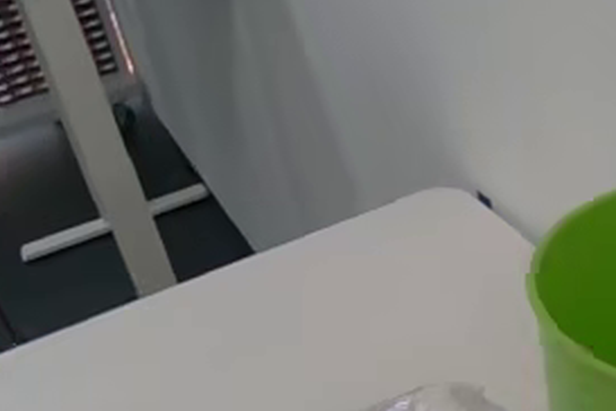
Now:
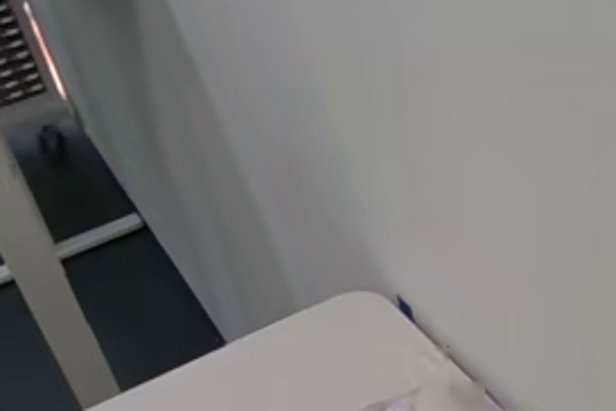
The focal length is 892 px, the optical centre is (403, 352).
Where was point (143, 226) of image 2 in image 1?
[208, 194]
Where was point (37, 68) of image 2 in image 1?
[110, 48]
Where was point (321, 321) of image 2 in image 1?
[409, 209]
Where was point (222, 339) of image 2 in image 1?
hidden
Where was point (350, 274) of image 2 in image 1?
[431, 182]
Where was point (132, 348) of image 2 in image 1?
hidden
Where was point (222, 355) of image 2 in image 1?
[321, 234]
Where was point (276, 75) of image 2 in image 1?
out of view
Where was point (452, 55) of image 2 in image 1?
out of view
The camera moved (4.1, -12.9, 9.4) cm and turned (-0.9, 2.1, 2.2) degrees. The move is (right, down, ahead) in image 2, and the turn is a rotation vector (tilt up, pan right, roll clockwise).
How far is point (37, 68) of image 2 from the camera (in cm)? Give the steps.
Match in image 1: (110, 48)
Lens distortion: small
Without the rotation = (110, 48) rotated by (0.9, -2.1, -2.2) degrees = (60, 41)
Disparity in y = 41 - 68 = -27 px
Pixels from centre = 41 - 352 = -311 px
Depth = (focal length × move down - pixels from centre × move ahead) / disparity = (892 × (-12.9) - (-311) × 9.4) / (-27) = (-11506.8 - (-2923.4)) / (-27) = -8583.4 / (-27) = 317.9 cm
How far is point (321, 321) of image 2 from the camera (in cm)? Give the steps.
Match in image 1: (409, 209)
Lens distortion: small
Without the rotation = (409, 209) rotated by (0.9, -2.1, -2.2) degrees = (370, 195)
Disparity in y = 195 - 321 = -126 px
Pixels from centre = 195 - 352 = -157 px
Depth = (focal length × move down - pixels from centre × move ahead) / disparity = (892 × (-12.9) - (-157) × 9.4) / (-126) = (-11506.8 - (-1475.8)) / (-126) = -10031 / (-126) = 79.6 cm
